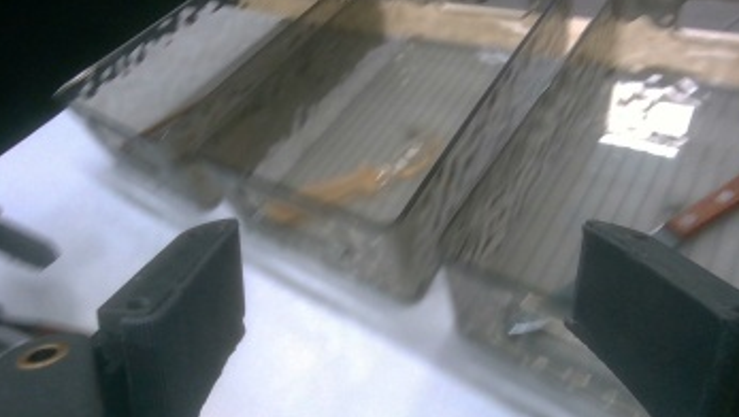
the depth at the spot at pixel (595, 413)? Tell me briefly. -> The distance from the camera to the spot at pixel (595, 413) is 21.2 centimetres.
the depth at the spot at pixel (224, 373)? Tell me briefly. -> The distance from the camera to the spot at pixel (224, 373) is 26.8 centimetres.
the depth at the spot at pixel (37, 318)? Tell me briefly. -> The distance from the camera to the spot at pixel (37, 318) is 32.7 centimetres.
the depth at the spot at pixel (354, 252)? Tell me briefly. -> The distance from the camera to the spot at pixel (354, 252) is 25.5 centimetres.
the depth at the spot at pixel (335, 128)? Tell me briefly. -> The distance from the camera to the spot at pixel (335, 128) is 38.8 centimetres.
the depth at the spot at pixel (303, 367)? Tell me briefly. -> The distance from the camera to the spot at pixel (303, 367) is 26.0 centimetres.
